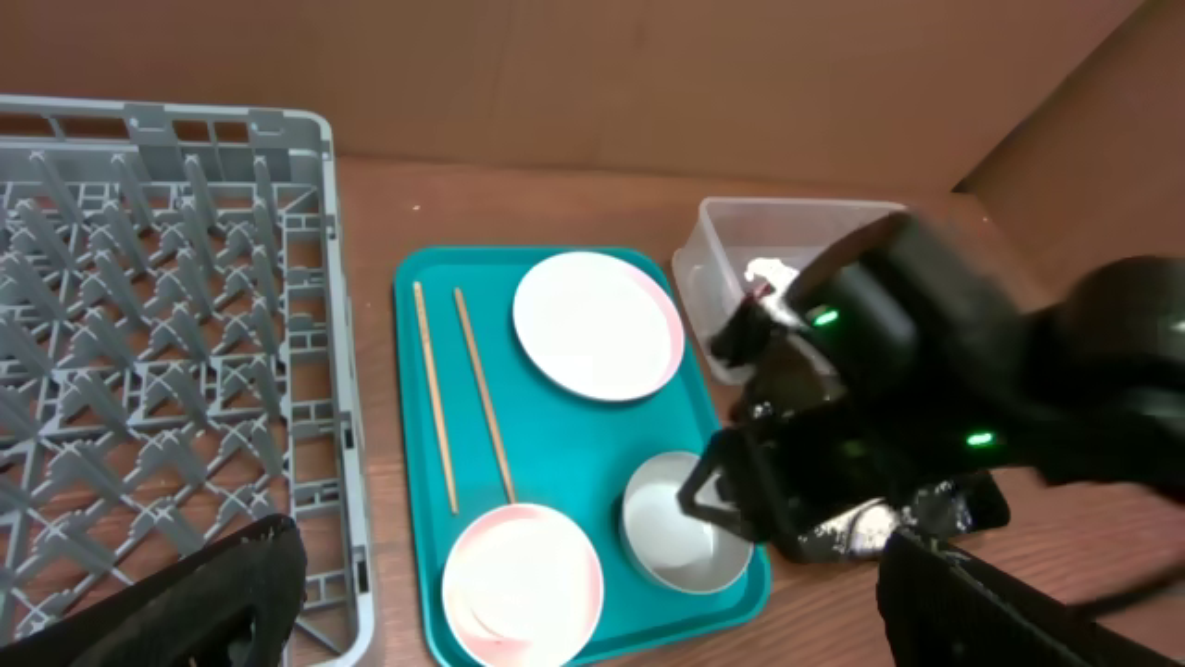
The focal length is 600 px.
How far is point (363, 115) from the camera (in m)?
0.654
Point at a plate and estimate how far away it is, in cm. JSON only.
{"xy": [598, 327], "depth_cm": 65.1}
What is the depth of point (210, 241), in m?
0.550
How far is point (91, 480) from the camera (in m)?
0.417
